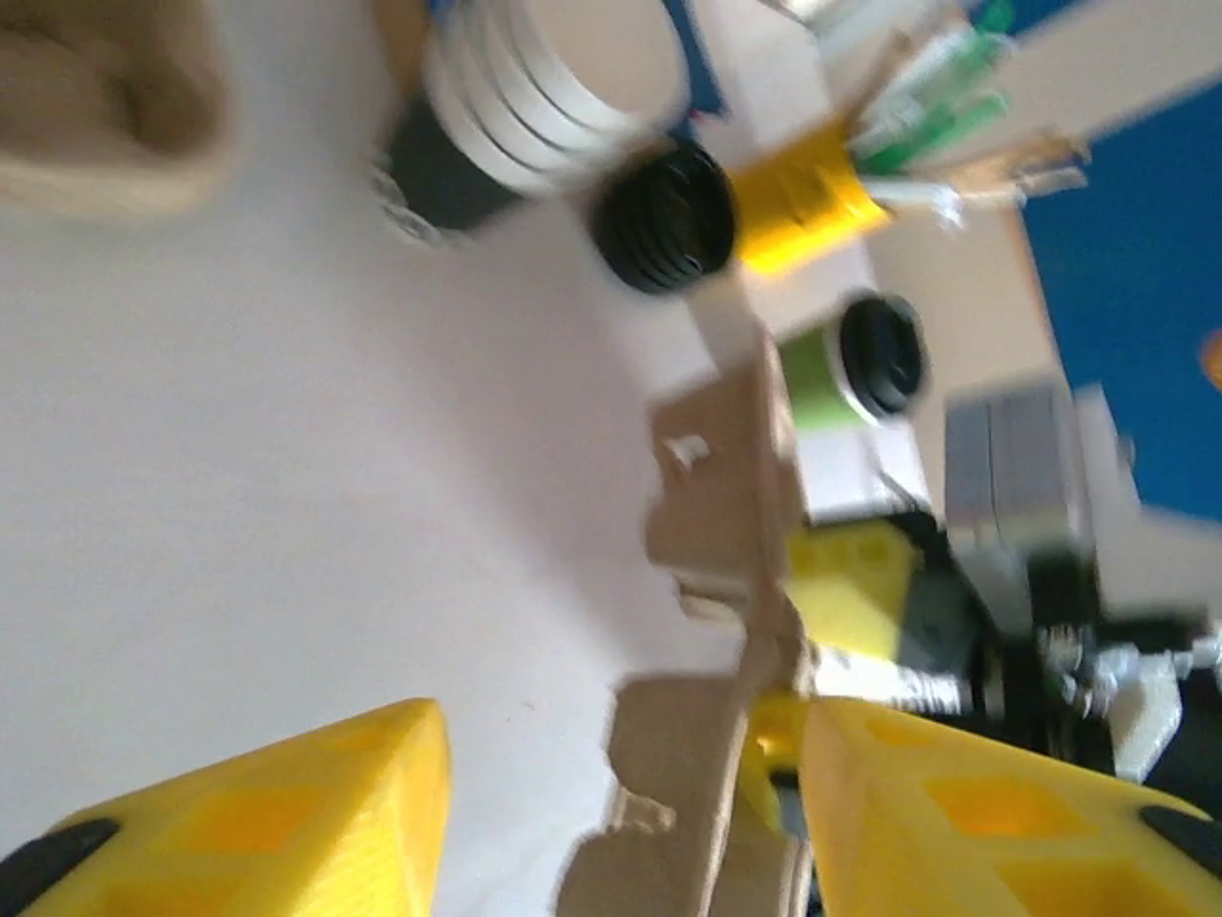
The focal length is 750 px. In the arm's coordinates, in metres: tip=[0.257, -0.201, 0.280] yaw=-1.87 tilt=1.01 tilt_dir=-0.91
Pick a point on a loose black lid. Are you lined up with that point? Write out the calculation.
Loose black lid: pixel (663, 216)
Going straight down, the gripper lands at: (148, 718)
Offset right in the picture ≈ 0.215 m
Offset up in the picture ≈ 0.287 m
Picture right, in the arm's axes = (cos(yaw), sin(yaw)) = (cos(-1.87), sin(-1.87)) = (-0.295, -0.956)
Picture up, in the arm's axes = (-sin(yaw), cos(yaw)) = (0.956, -0.295)
Move = offset right · picture right + offset up · picture up = 0.215 · (-0.295, -0.956) + 0.287 · (0.956, -0.295) = (0.211, -0.290) m
Target = tip + move = (0.257, -0.201) + (0.211, -0.290) = (0.468, -0.491) m
Distance to move = √(0.211² + (-0.290)²) = 0.359 m
Lined up (within 0.02 m)? 0.359 ≥ 0.02, so no
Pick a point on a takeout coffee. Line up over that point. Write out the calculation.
Takeout coffee: pixel (863, 363)
Going straight down, the gripper lands at: (148, 718)
Offset right in the picture ≈ 0.340 m
Offset up in the picture ≈ 0.208 m
Picture right, in the arm's axes = (cos(yaw), sin(yaw)) = (cos(-1.87), sin(-1.87)) = (-0.295, -0.956)
Picture up, in the arm's axes = (-sin(yaw), cos(yaw)) = (0.956, -0.295)
Move = offset right · picture right + offset up · picture up = 0.340 · (-0.295, -0.956) + 0.208 · (0.956, -0.295) = (0.099, -0.386) m
Target = tip + move = (0.257, -0.201) + (0.099, -0.386) = (0.356, -0.587) m
Distance to move = √(0.099² + (-0.386)²) = 0.398 m
Lined up already (within 0.02 m)? 0.398 ≥ 0.02, so no
